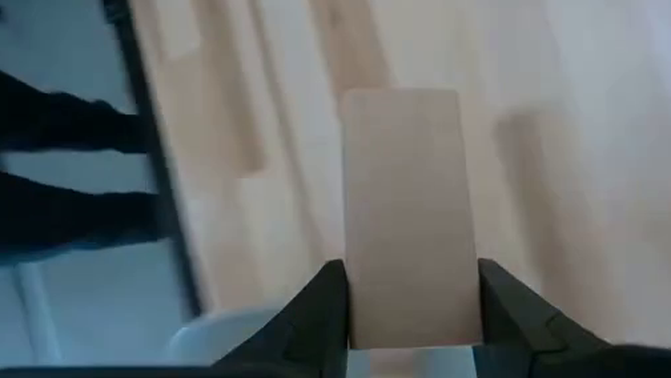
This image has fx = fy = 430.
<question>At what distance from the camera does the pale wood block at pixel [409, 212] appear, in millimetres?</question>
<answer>I'd estimate 100 mm.</answer>
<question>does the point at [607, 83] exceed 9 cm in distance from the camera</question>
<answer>yes</answer>
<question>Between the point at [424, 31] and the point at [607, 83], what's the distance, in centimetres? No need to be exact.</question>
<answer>That's roughly 11 cm.</answer>
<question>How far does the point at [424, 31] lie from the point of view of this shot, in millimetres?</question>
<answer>Somewhere near 263 mm.</answer>
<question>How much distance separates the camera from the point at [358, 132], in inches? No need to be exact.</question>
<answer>That's 4 in.</answer>
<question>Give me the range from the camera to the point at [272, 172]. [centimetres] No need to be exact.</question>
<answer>Estimated at 30 cm.</answer>
